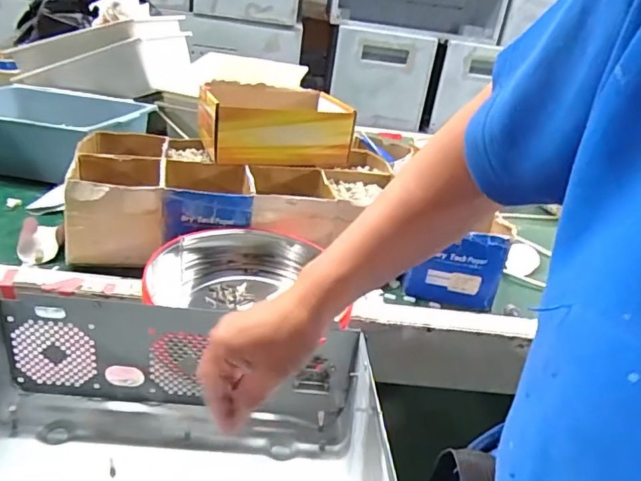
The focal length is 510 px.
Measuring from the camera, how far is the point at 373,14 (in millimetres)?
1760

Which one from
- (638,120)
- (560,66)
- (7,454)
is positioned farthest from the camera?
(7,454)

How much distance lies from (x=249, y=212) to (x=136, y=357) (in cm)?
28.9

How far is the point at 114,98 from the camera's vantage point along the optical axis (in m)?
1.149

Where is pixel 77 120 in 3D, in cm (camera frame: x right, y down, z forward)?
(-52.6, -26.0, 109.6)

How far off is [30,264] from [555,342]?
68.5 cm

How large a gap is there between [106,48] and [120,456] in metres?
0.951

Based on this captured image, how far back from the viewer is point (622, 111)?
7.47 inches

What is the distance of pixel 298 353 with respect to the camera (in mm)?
348

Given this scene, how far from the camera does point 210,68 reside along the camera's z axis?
1.342 meters

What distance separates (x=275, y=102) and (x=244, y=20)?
0.740 meters

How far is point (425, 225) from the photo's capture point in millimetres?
353

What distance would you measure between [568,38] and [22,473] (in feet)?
1.604

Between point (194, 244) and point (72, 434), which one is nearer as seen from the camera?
point (72, 434)

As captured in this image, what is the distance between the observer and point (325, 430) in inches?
19.43

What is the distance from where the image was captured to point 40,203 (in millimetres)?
863

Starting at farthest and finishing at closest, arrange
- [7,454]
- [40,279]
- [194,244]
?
[194,244], [40,279], [7,454]

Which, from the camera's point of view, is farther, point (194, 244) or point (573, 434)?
point (194, 244)

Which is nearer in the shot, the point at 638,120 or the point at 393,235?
the point at 638,120

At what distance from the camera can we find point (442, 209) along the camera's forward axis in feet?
1.151

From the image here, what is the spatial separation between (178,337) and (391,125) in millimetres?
1330

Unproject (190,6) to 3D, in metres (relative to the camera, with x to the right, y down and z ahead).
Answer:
(-0.393, -0.702, 1.533)

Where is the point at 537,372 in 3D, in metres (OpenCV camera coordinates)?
(0.083, 0.050, 0.199)
